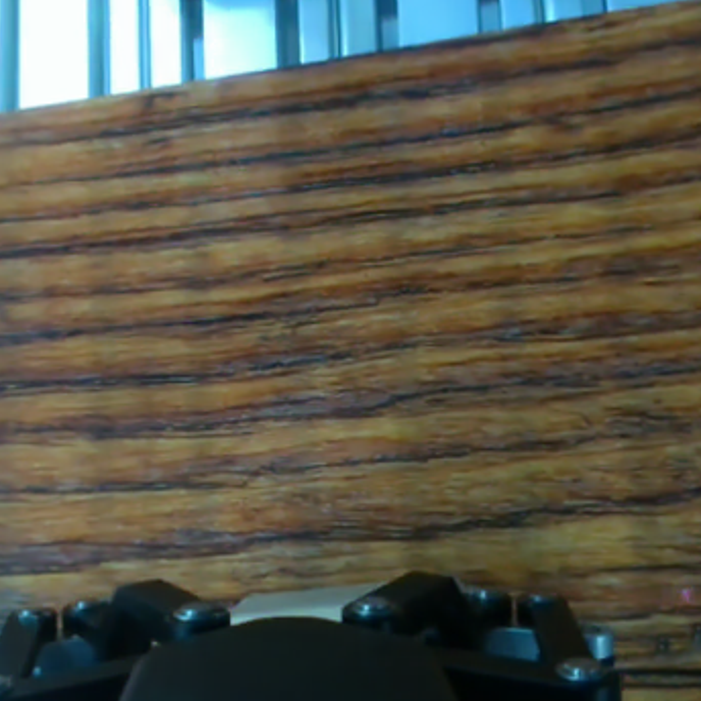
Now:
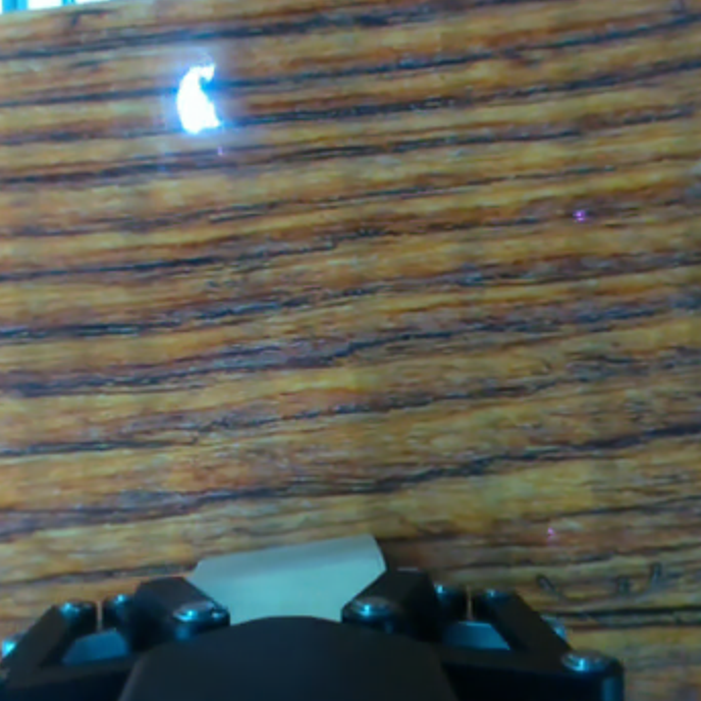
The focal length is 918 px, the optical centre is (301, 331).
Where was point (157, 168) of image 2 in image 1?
[217, 232]
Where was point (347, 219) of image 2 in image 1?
[390, 277]
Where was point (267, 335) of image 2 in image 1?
[314, 386]
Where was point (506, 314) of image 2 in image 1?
[545, 369]
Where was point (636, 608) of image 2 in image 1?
[677, 668]
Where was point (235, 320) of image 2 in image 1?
[284, 372]
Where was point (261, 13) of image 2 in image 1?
[314, 90]
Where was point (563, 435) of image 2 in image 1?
[602, 490]
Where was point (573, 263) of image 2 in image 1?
[612, 320]
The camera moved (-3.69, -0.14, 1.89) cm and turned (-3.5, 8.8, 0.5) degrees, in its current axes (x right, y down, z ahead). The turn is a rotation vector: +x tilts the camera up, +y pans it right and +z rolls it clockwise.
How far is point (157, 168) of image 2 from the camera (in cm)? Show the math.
Same point in image 1: (217, 232)
Lens distortion: small
Corrected for the turn = (217, 232) rotated by (3.5, -8.8, -0.5) degrees = (69, 173)
Disparity in x = 69 - 157 = -88 px
Pixels from centre = 69 - 301 = -232 px
Depth = (focal length * move right - pixels from centre * move ahead) / disparity = (918 * (-3.69) - (-232) * 1.89) / (-88) = (-3387.42 - (-438.48)) / (-88) = -2948.94 / (-88) = 33.5 cm
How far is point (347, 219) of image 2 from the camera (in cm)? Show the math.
Same point in image 1: (390, 277)
Lens distortion: small
Corrected for the turn = (390, 277) rotated by (3.5, -8.8, -0.5) degrees = (248, 220)
Disparity in x = 248 - 347 = -99 px
Pixels from centre = 248 - 301 = -53 px
Depth = (focal length * move right - pixels from centre * move ahead) / disparity = (918 * (-3.69) - (-53) * 1.89) / (-99) = (-3387.42 - (-100.17)) / (-99) = -3287.25 / (-99) = 33.2 cm
